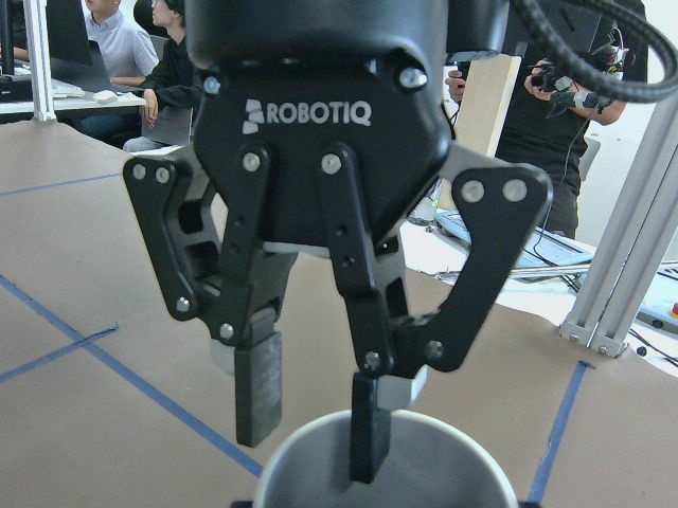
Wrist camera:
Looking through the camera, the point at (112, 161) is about 959 mm away.
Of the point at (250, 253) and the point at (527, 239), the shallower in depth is the point at (527, 239).
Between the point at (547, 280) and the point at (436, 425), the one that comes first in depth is the point at (436, 425).
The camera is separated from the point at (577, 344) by 579 mm.
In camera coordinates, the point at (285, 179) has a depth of 144 mm.
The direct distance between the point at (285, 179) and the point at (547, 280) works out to 943 mm.
